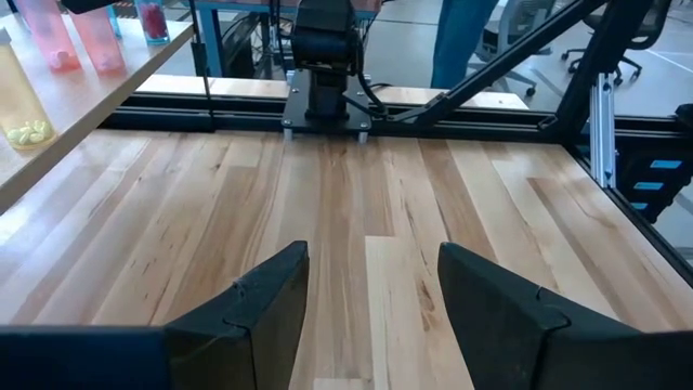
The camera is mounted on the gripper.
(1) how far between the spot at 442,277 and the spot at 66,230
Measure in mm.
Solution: approx. 383 millimetres
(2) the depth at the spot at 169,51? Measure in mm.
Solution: approx. 347 millimetres
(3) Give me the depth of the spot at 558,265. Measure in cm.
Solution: approx. 34.0 centimetres
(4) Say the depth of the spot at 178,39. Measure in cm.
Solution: approx. 36.5 centimetres
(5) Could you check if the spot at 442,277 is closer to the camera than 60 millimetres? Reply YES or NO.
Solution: NO
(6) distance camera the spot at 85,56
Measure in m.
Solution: approx. 0.304 metres
